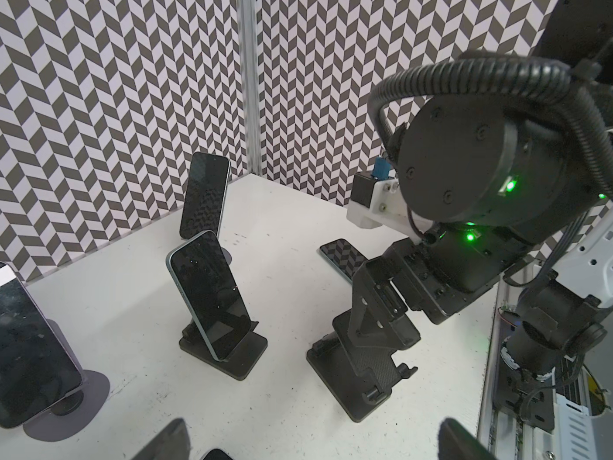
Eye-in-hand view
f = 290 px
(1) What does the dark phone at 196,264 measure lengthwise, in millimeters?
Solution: Approximately 148 millimeters.
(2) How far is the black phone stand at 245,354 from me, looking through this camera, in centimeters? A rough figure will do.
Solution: 42 centimeters or so.
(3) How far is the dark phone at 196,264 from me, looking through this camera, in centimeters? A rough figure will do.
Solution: 34 centimeters.
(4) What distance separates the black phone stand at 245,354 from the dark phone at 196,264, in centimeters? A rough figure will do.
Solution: The distance is about 15 centimeters.
